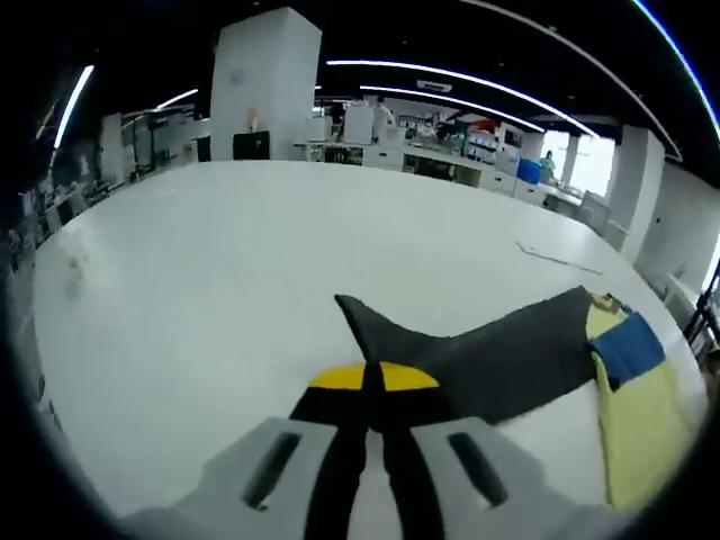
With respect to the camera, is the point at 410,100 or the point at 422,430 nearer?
the point at 422,430

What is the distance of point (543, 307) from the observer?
0.909ft

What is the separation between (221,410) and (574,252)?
0.815 metres

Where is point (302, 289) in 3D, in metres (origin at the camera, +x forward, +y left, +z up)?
(0.265, 0.079, -0.027)

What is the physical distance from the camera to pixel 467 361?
0.196 m

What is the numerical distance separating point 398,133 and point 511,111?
5680 mm

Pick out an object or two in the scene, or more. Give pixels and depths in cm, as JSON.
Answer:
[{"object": "dark grey sleeve", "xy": [495, 360], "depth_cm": 19.8}]

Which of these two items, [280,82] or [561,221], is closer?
[561,221]

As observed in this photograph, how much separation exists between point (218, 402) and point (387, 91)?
23.153ft

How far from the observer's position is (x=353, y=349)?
0.205 meters

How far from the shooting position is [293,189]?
0.611 m

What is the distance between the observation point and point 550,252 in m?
0.461

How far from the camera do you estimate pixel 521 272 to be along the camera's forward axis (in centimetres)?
36.2

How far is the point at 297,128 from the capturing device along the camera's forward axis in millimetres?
2320

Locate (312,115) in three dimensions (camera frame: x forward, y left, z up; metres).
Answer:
(2.579, 0.757, 1.955)

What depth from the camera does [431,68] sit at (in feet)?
10.787

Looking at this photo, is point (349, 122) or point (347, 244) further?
point (349, 122)

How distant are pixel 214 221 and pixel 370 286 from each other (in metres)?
0.358
